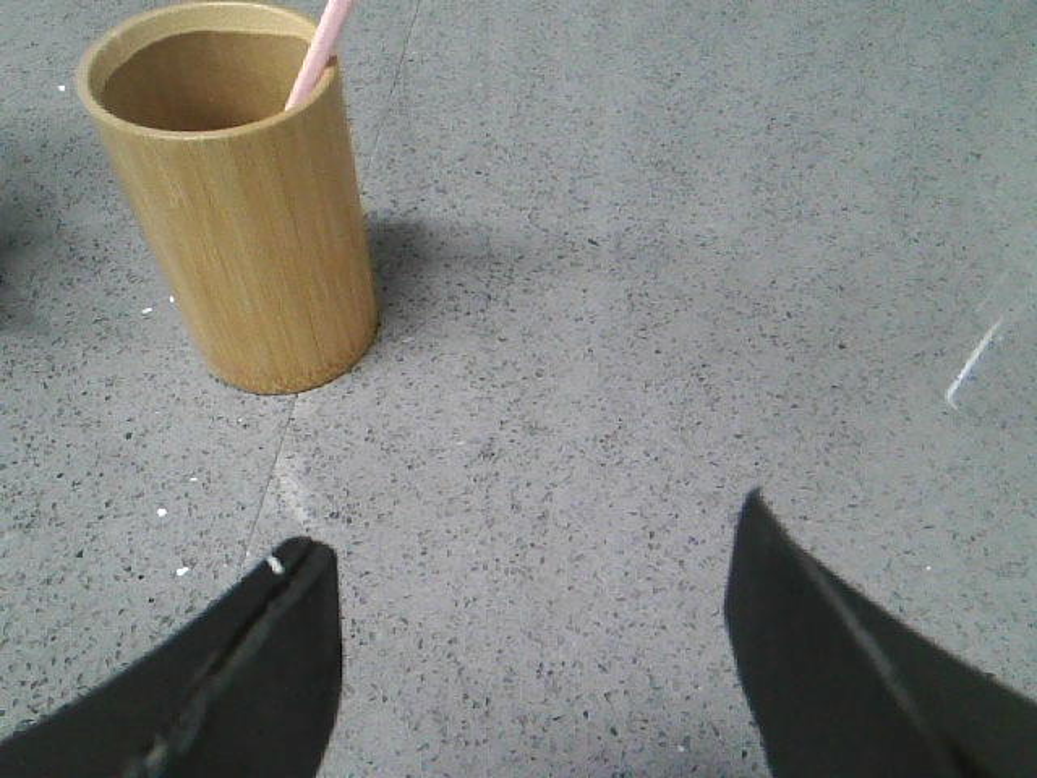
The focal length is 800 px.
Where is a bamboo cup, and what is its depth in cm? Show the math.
Position in the image: (238, 185)
Endpoints: (146, 237), (348, 145)
Apparent size = sqrt((348 - 146)^2 + (237 - 145)^2) = 222 px
Actual size ≈ 7.7 cm
Depth = focal length * actual size / apparent size = 800 * 7.7 / 222 = 27.7 cm
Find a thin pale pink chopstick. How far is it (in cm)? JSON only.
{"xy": [308, 76], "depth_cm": 26.1}
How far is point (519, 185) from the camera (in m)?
0.429
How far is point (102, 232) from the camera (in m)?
0.400
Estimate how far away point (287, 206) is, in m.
0.268
